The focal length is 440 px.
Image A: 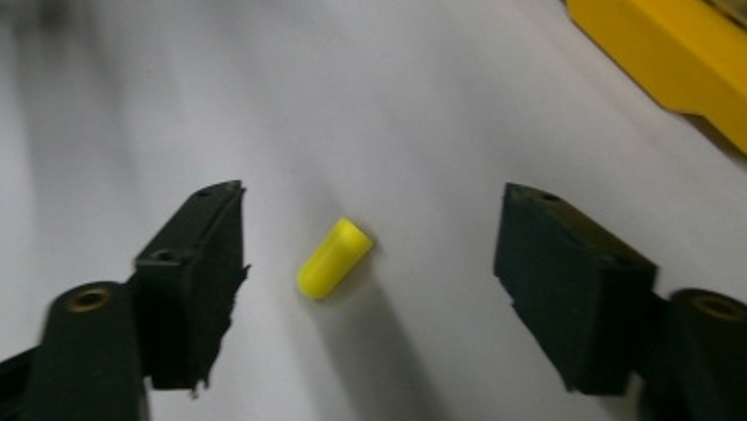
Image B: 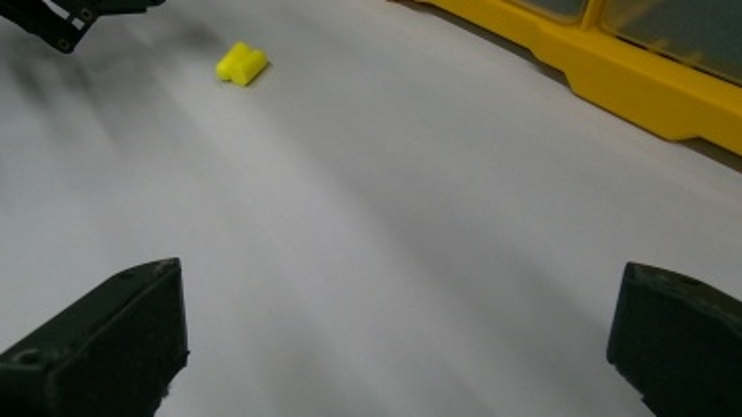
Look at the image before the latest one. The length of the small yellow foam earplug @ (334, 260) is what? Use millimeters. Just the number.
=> 26
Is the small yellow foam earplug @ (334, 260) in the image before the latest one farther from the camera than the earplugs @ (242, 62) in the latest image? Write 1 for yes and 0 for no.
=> 0
